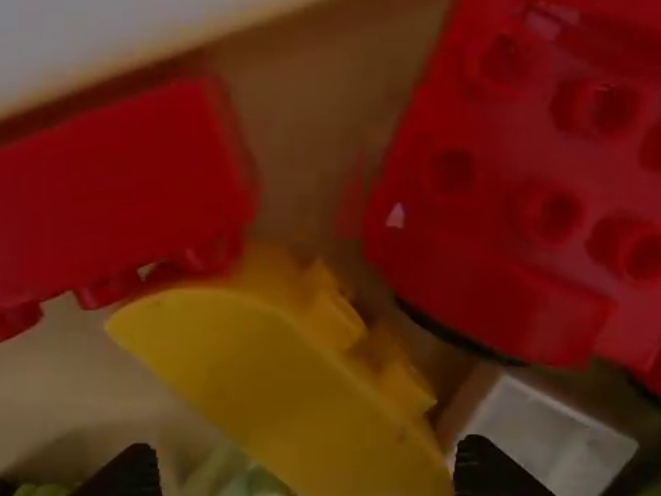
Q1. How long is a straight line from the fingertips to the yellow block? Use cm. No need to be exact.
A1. Distance from the fingertips to the yellow block: 2 cm.

